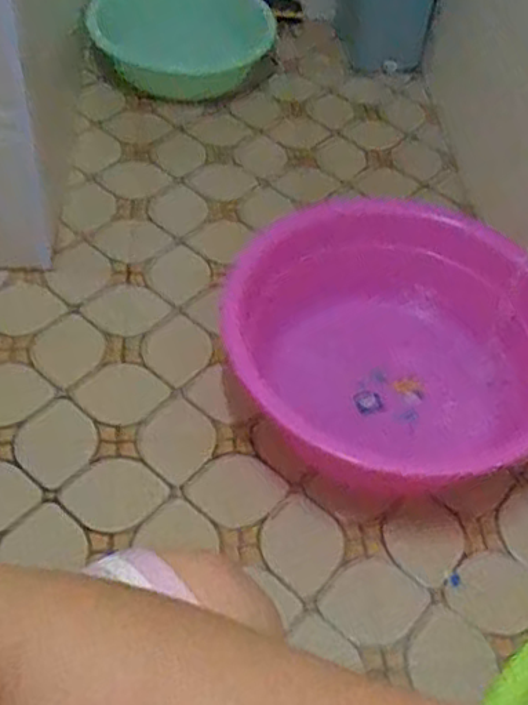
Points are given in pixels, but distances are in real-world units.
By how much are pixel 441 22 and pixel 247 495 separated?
97.5 cm

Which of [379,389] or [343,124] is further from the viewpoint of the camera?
[343,124]

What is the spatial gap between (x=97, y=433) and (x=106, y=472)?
5.7cm

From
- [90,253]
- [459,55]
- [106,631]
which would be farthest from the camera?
[459,55]

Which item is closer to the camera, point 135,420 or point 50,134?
point 135,420

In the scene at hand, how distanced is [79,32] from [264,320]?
27.34 inches

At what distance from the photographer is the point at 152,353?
1127mm

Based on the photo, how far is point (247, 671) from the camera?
357mm

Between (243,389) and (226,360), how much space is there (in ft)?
0.153

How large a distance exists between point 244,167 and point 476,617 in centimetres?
81.5

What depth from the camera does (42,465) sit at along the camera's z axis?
3.288ft

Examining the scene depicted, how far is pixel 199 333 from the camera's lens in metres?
1.144

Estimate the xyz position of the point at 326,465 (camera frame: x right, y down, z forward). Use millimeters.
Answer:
(79, 138, 1011)

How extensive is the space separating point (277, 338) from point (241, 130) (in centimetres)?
47.2

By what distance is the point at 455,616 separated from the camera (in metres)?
0.922

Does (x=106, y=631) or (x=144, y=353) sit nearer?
(x=106, y=631)

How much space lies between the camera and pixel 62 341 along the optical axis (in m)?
1.128

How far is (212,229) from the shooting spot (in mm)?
1284

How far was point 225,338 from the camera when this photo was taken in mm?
1109

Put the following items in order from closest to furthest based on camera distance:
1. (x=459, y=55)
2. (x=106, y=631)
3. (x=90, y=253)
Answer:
1. (x=106, y=631)
2. (x=90, y=253)
3. (x=459, y=55)

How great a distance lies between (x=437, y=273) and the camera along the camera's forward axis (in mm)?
1126

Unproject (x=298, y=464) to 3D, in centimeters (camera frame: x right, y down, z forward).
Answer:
(4.5, 13.6, 101.7)

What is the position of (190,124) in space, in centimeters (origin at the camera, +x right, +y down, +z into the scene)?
(-13.3, -41.8, 142.9)
